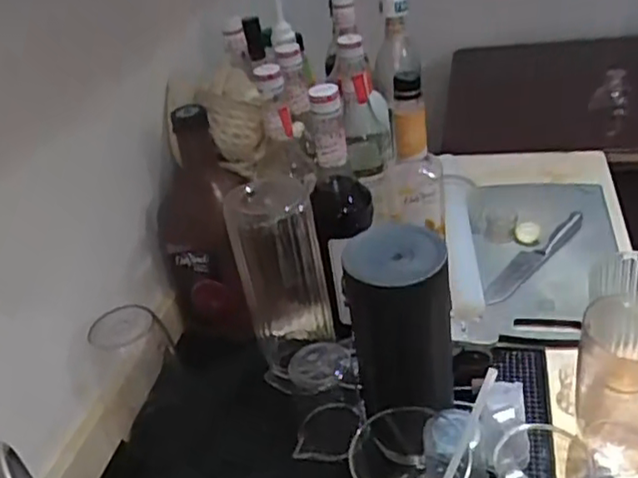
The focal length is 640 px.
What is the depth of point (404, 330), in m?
0.520
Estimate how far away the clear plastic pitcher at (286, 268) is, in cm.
69.5
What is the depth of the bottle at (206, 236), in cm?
75.7
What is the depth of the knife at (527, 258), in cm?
82.7
